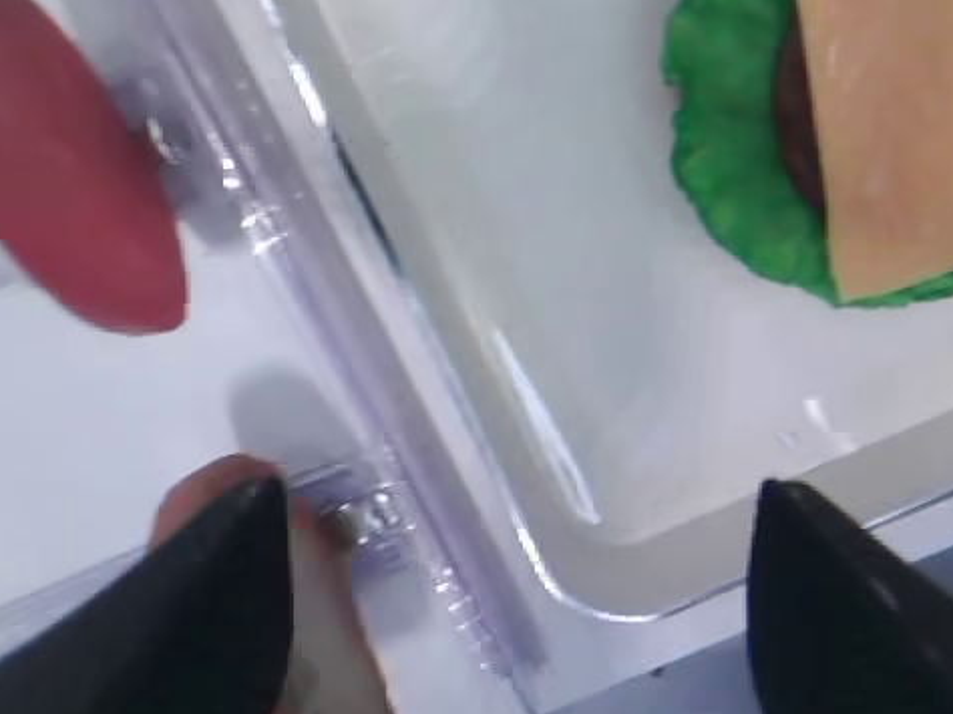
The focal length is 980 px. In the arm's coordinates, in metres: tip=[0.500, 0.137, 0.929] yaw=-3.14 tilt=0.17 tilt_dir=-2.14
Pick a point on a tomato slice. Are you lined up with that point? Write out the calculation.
Tomato slice: pixel (47, 145)
Spot straight below the gripper: (461, 272)
Offset right in the picture ≈ -0.078 m
Offset up in the picture ≈ 0.040 m
Picture right, in the arm's axes = (cos(yaw), sin(yaw)) = (cos(-3.14), sin(-3.14)) = (-1.000, -0.002)
Picture up, in the arm's axes = (-sin(yaw), cos(yaw)) = (0.002, -1.000)
Move = offset right · picture right + offset up · picture up = -0.078 · (-1.000, -0.002) + 0.040 · (0.002, -1.000) = (0.078, -0.040) m
Target = tip + move = (0.500, 0.137) + (0.078, -0.040) = (0.578, 0.097) m
Length of the move = √(0.078² + (-0.040)²) = 0.088 m
Lined up (within 0.02 m)? 0.088 ≥ 0.02, so no
